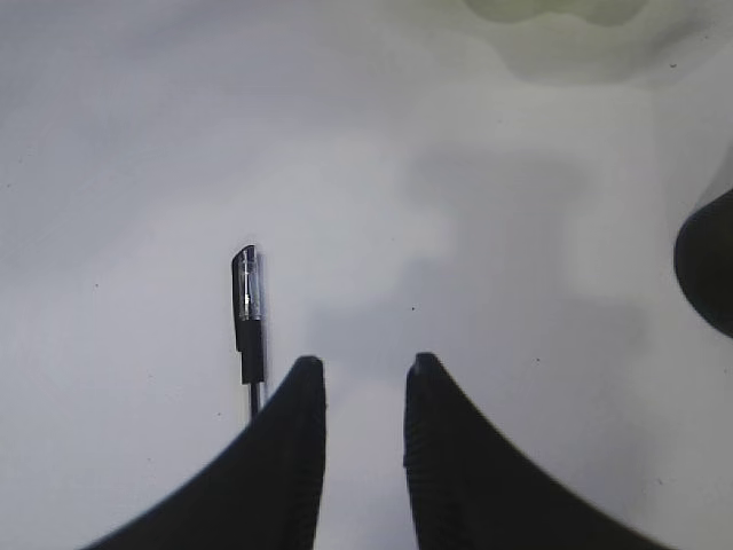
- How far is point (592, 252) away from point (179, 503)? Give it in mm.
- 275 mm
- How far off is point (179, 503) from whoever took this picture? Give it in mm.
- 69 mm
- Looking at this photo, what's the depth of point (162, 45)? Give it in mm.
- 336 mm
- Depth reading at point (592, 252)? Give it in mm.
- 302 mm
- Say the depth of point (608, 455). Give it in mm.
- 268 mm
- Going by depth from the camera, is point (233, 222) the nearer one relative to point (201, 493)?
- No
